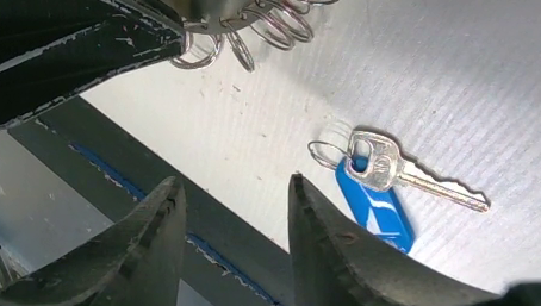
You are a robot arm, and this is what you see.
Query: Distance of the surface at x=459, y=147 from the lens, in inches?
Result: 6.9 in
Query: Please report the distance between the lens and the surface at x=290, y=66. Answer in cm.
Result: 19.7 cm
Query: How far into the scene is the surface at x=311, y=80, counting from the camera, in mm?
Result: 195 mm
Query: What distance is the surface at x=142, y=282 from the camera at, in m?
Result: 0.082 m
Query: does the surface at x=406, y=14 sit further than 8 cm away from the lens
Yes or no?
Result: yes
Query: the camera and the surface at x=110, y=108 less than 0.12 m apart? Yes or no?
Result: no
